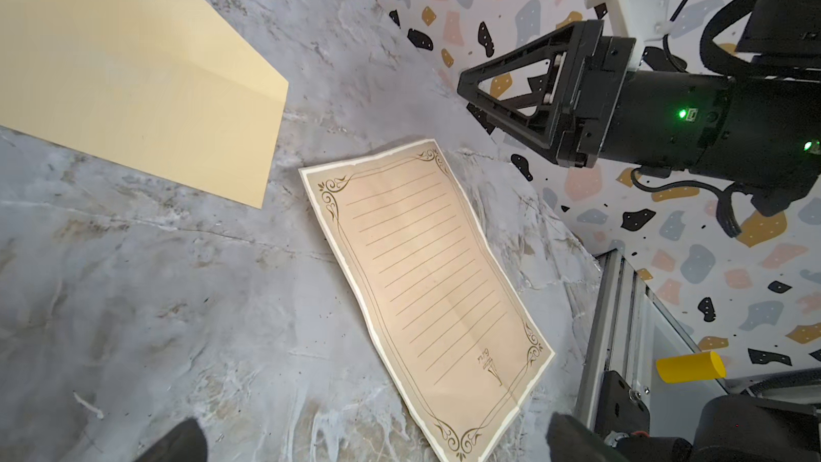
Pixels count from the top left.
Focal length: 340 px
I need to know whether the sheet @ [464, 350] is less than 60cm from the hand's fingertips. Yep
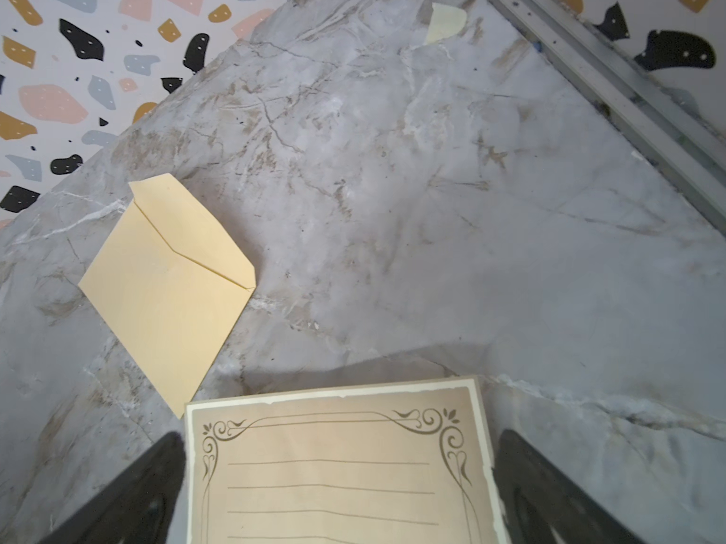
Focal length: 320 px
I need to know whether the envelope is less than 20cm from the hand's fingertips. Nope
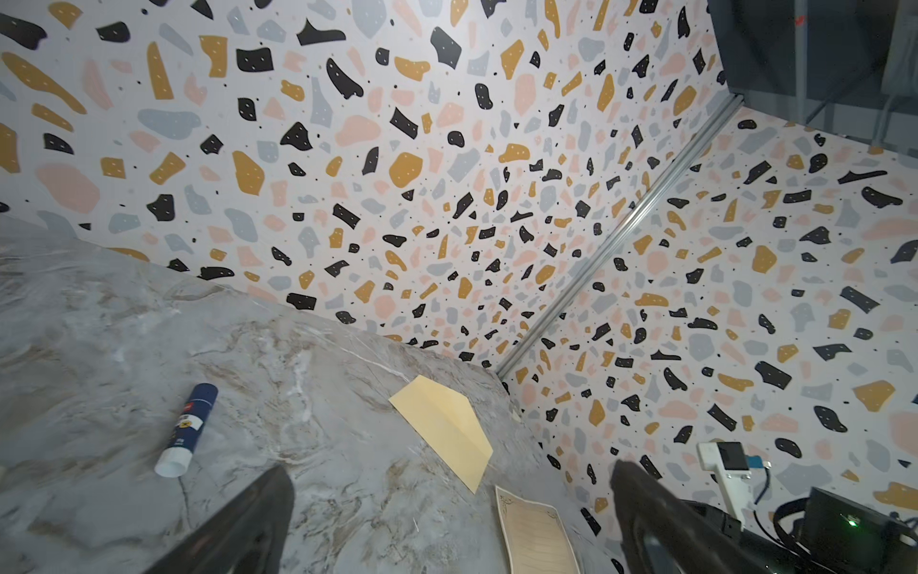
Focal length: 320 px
I need to know whether the blue-and-white glue stick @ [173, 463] is less than 90cm from the hand's fingertips. Yep
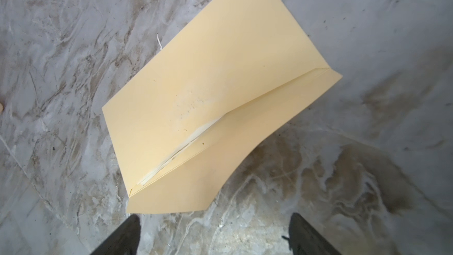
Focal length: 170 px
I need to know whether the envelope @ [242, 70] is less than 18cm from the hand's fingertips. Yep
